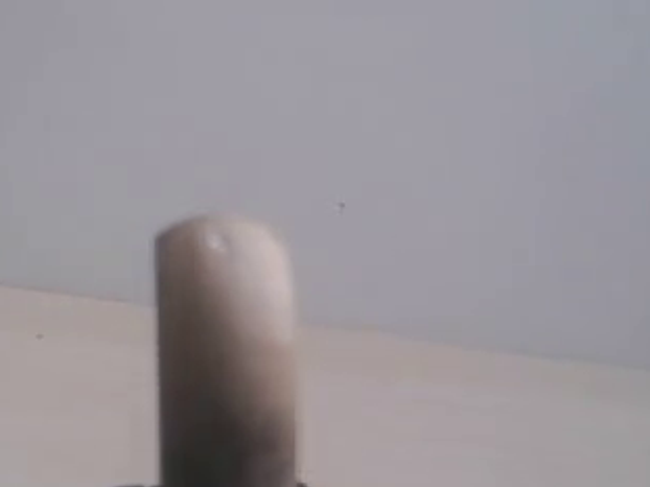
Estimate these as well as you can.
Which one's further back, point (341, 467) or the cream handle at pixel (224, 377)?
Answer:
point (341, 467)
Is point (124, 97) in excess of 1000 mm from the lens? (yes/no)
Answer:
no
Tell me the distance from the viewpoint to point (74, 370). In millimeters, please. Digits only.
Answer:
497
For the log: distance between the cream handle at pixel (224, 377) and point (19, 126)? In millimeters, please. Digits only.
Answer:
466
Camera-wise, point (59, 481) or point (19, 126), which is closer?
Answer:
point (59, 481)
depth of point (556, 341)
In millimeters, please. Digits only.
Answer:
657
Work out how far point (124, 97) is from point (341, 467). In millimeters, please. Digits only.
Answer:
213
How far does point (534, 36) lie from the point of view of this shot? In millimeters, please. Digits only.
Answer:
552
